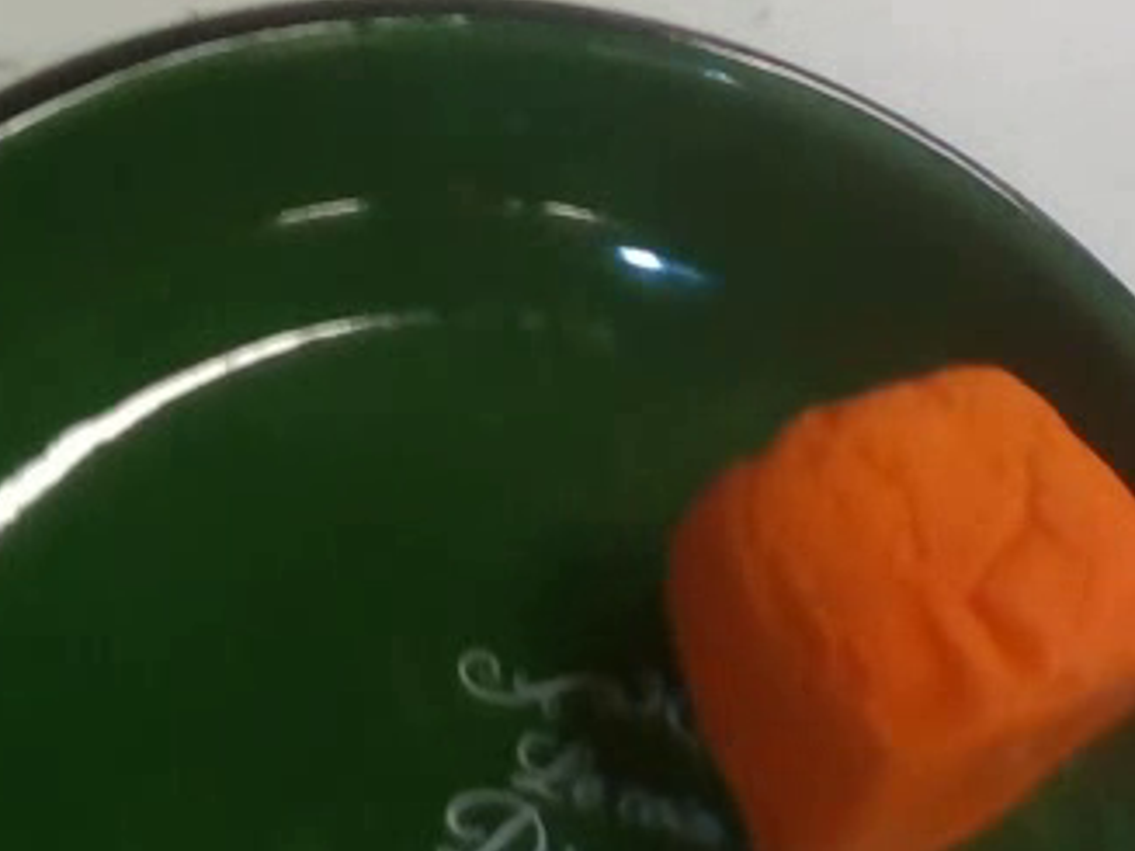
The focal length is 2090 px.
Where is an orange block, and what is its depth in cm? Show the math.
Position in the image: (931, 609)
Endpoints: (711, 756), (1105, 466)
Span in the image = √((1105 - 711)² + (756 - 466)²) = 489 px
True span ≈ 6.4 cm
Distance from the camera = focal length · true span / span in the image = 2090 · 6.4 / 489 = 27.4 cm
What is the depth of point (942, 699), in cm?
25.4
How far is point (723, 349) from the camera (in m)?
0.308
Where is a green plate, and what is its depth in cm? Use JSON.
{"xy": [112, 738], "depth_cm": 25.9}
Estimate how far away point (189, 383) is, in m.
0.277
